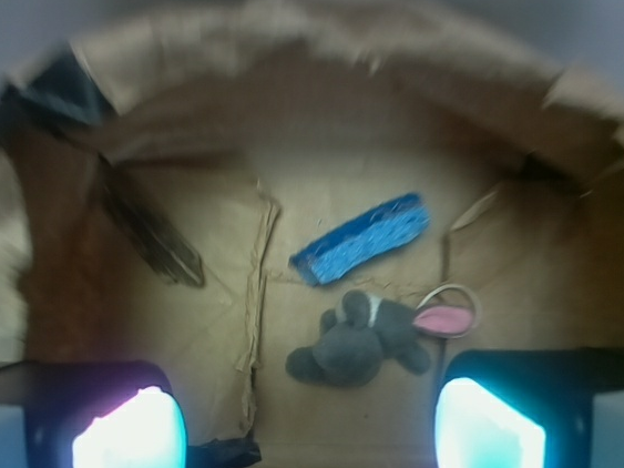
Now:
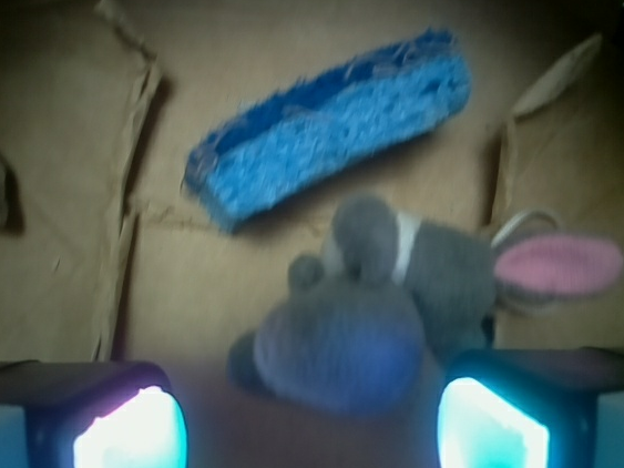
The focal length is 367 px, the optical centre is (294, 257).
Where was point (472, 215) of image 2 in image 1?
[438, 273]
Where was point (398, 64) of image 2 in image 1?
[394, 212]
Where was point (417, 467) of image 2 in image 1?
[409, 406]
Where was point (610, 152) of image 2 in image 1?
[515, 238]
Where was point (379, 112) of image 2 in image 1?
[386, 235]
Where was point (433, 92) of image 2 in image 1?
[412, 223]
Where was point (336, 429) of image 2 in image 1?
[367, 385]
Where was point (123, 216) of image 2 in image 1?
[260, 278]
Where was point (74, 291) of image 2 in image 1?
[234, 315]
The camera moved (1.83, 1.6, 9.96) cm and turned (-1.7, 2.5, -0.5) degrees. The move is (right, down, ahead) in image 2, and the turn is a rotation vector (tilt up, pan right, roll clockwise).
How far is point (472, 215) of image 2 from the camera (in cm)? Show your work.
Match in image 1: (438, 273)
Lens distortion: small
Without the rotation = (438, 273) rotated by (1.7, -2.5, 0.5) degrees = (420, 263)
Disparity in x = 420 - 472 = -52 px
Pixels from centre = 420 - 294 = 126 px
Depth = (focal length × move right - pixels from centre × move ahead) / disparity = (367 × 1.83 - 126 × 9.96) / (-52) = (671.61 - 1254.96) / (-52) = -583.35 / (-52) = 11.2 cm
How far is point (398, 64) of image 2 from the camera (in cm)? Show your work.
Match in image 1: (394, 212)
Lens distortion: small
Without the rotation = (394, 212) rotated by (1.7, -2.5, 0.5) degrees = (378, 202)
Disparity in y = 202 - 64 = 138 px
Pixels from centre = 202 - 257 = -55 px
Depth = (focal length × move down - pixels from centre × move ahead) / disparity = (367 × 1.6 - (-55) × 9.96) / 138 = (587.2 - (-547.8)) / 138 = 1135 / 138 = 8.2 cm
